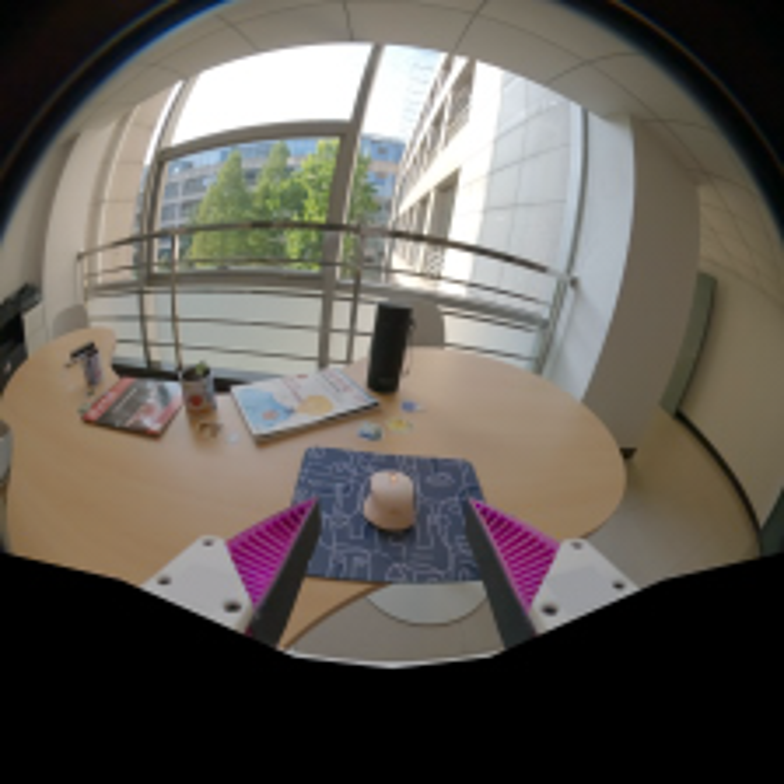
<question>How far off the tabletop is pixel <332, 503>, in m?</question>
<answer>0.000 m.</answer>
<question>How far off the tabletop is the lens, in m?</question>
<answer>0.366 m.</answer>
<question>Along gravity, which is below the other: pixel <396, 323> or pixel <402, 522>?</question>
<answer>Pixel <402, 522>.</answer>
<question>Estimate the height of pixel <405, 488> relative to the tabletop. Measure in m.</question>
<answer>0.056 m.</answer>
